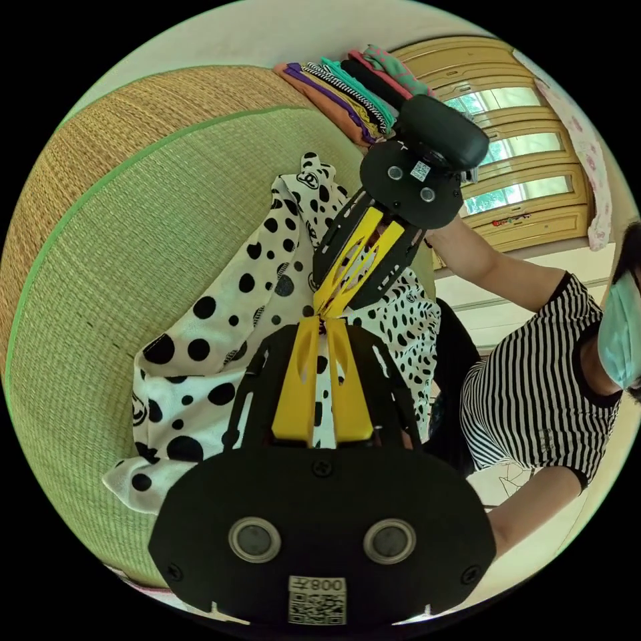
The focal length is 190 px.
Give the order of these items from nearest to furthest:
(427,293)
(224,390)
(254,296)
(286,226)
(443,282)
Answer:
(224,390)
(254,296)
(286,226)
(427,293)
(443,282)

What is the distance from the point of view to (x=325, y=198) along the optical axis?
272 millimetres

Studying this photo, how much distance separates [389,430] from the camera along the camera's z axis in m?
0.06

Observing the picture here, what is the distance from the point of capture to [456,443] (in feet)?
1.48

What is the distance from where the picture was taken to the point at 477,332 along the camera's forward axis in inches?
82.94

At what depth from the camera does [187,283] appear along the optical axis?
0.14 meters

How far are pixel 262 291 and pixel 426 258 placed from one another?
28.42 inches

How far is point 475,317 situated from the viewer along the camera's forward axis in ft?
6.47

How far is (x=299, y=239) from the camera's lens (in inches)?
9.43

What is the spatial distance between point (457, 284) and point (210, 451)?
8.046 feet

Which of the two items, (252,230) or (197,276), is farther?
(252,230)

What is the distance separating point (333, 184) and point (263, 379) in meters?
0.36

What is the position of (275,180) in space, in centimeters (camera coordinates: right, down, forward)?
(-6.7, -20.2, 20.8)

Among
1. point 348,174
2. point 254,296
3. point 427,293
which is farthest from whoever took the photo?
point 427,293

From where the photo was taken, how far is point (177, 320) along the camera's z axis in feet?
0.44

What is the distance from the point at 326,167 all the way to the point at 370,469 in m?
0.40

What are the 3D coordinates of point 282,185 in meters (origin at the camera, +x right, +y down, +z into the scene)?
(-0.059, -0.200, 0.220)

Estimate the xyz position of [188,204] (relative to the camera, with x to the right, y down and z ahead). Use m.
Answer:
(-0.142, -0.127, 0.140)

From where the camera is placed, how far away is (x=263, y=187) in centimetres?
20.7

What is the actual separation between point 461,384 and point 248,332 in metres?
0.73

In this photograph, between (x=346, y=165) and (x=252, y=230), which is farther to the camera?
(x=346, y=165)

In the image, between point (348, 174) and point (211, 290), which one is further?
point (348, 174)

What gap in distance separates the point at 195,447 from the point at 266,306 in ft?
0.50
